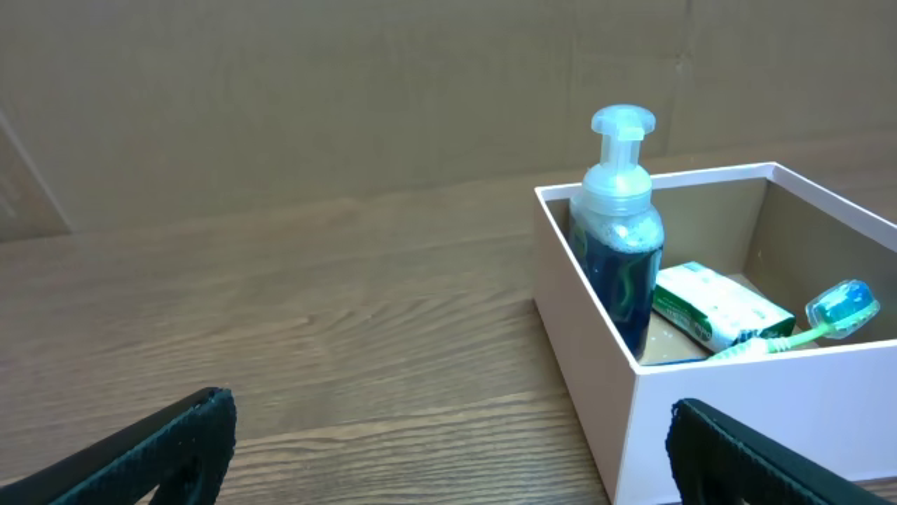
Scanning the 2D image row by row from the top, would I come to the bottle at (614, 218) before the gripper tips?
yes
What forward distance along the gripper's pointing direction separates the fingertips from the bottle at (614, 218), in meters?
0.190 m
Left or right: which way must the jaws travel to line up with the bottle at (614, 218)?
right
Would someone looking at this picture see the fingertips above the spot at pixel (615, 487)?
yes
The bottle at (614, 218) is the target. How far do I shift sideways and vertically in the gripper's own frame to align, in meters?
right: 0.101 m, then down: 0.031 m
